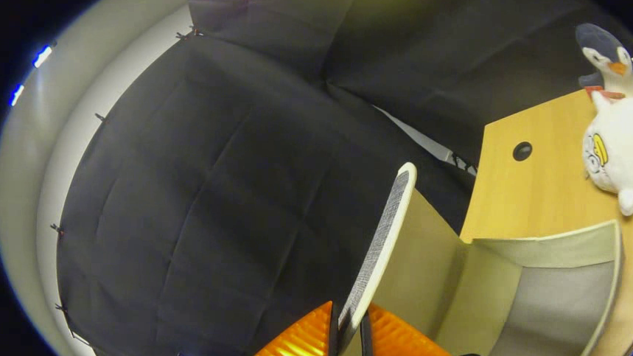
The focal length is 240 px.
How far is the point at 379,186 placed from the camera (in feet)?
3.004

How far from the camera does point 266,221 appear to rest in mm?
841

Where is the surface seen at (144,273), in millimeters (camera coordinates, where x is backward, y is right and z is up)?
(-692, -687, -381)

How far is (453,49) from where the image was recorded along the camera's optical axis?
0.458 meters

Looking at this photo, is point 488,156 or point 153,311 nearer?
point 488,156

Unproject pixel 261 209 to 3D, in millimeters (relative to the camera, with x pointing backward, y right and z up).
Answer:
(-852, -199, -127)

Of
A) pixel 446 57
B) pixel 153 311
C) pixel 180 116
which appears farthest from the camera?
pixel 180 116

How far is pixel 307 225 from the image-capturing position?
2.807 ft

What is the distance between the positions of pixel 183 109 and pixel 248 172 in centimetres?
48.4

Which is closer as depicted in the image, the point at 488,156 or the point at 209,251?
the point at 488,156

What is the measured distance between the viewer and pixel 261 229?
82.9cm

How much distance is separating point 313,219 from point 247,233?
0.245 m

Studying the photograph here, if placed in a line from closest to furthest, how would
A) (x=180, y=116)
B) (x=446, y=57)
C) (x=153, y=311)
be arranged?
1. (x=446, y=57)
2. (x=153, y=311)
3. (x=180, y=116)

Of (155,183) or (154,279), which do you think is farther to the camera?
(155,183)

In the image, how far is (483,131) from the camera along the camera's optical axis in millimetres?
677

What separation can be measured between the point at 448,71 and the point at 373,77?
0.285 m

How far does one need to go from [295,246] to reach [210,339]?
55.7cm

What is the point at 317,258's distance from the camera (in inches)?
32.38

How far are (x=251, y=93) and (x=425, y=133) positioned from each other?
763 millimetres

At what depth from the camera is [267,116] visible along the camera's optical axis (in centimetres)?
96.2

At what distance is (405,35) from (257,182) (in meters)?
0.738

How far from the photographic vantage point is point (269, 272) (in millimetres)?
783

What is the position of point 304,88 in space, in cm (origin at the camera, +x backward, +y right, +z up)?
(-95.8, -5.8, 43.6)
